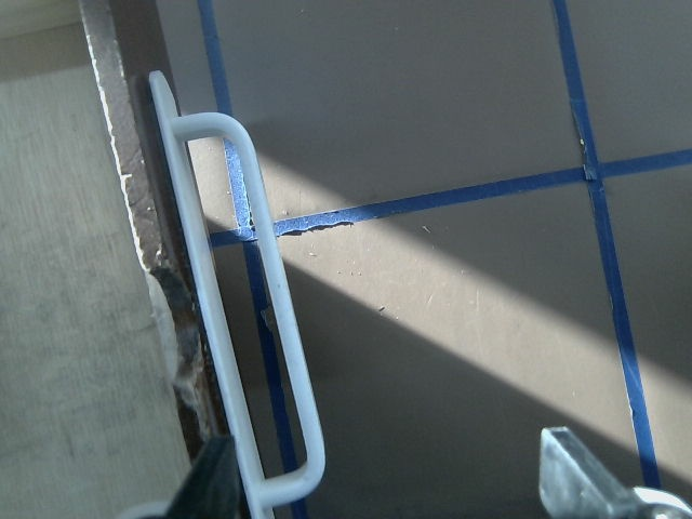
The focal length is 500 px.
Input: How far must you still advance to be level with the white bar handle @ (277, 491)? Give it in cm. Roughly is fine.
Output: Around 4 centimeters to go.
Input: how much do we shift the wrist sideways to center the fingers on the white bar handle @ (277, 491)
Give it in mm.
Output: About 41 millimeters left, I think.
